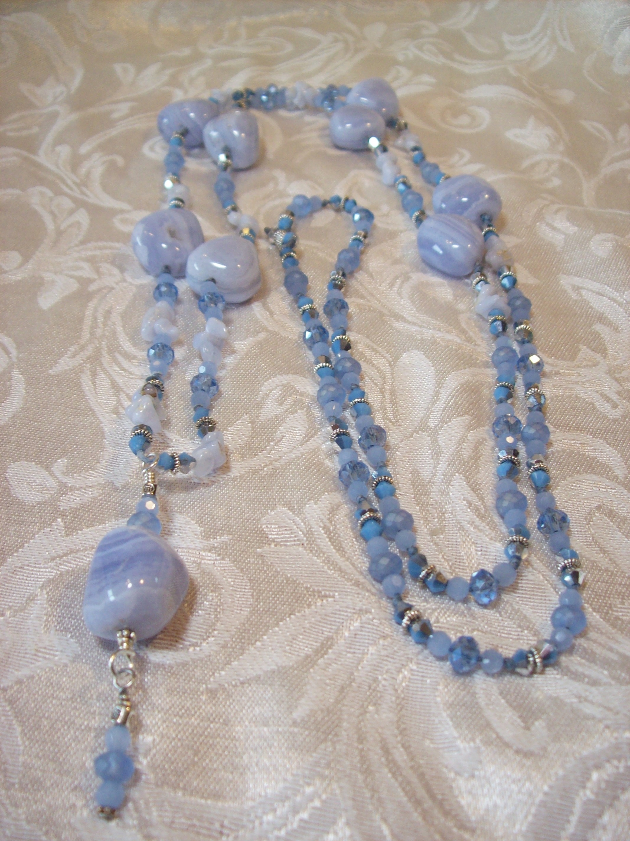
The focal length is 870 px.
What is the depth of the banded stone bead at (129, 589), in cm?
15.0
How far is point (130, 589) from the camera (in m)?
0.14
